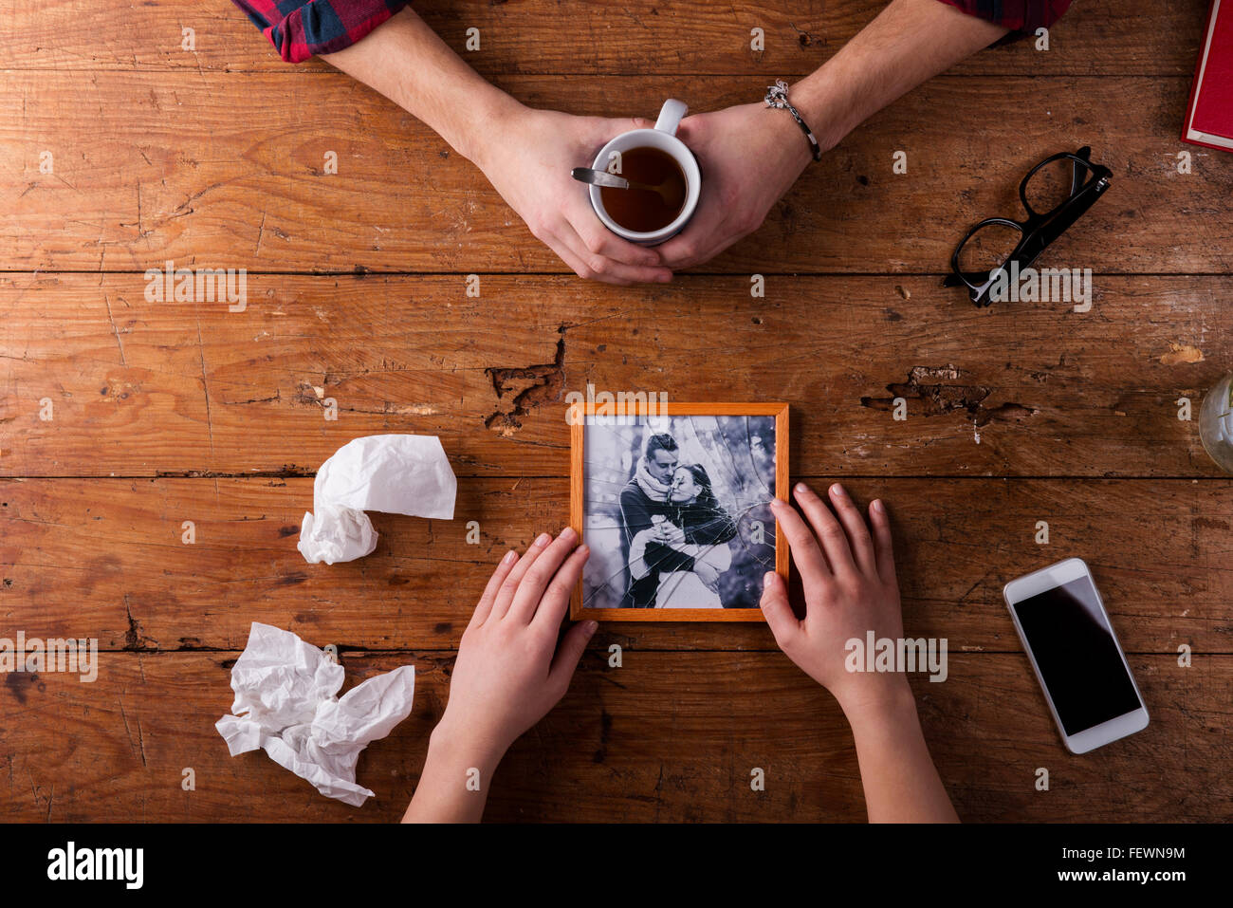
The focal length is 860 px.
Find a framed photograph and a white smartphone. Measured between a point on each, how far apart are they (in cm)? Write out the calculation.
Framed photograph: at (677, 509), depth ≈ 66.6 cm
White smartphone: at (1076, 657), depth ≈ 65.5 cm
Offset in the image plane ≈ 32.2 cm
Depth offset = 66.6 − 65.5 = 1.1 cm
Total distance = √(offset in the image plane² + depth offset²) = √(32.2² + 1.1²) = 32.2 cm
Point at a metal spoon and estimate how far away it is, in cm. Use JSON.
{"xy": [619, 181], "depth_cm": 55.3}
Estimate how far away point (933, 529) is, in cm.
67.0
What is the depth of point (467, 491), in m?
0.673
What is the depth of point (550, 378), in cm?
67.3
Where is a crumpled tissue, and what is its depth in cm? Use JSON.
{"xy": [311, 711], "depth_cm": 65.7}
